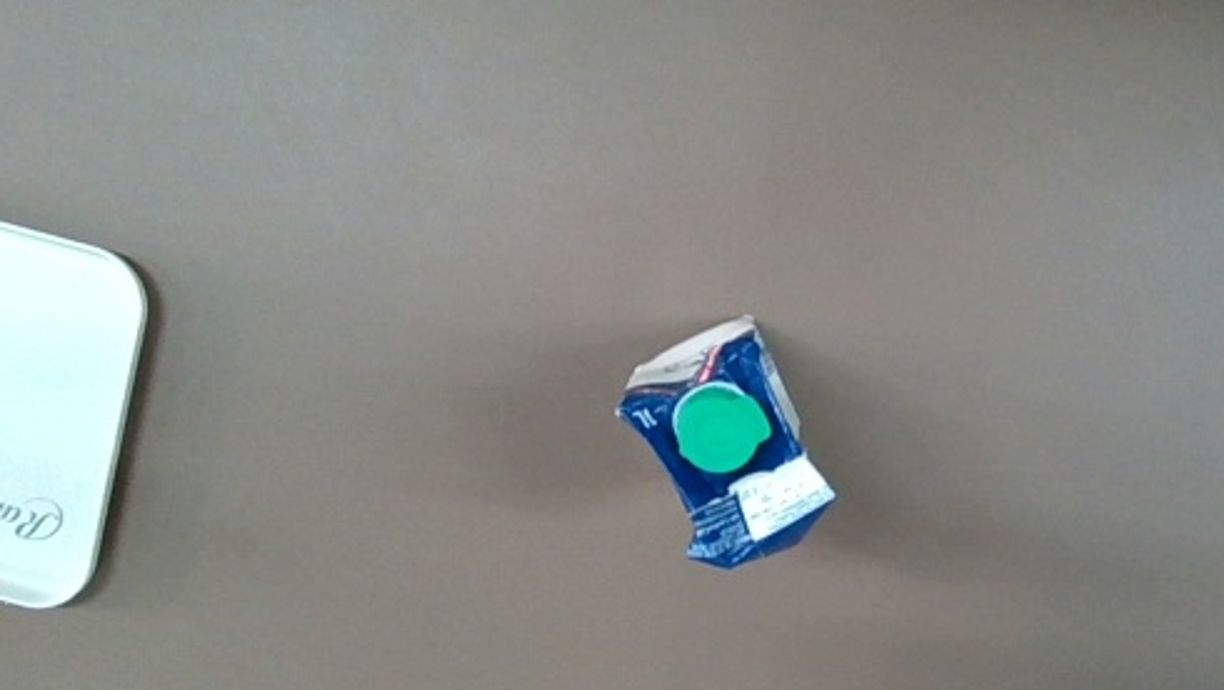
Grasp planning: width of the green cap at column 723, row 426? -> 1.4 in
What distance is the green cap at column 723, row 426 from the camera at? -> 14.4 in
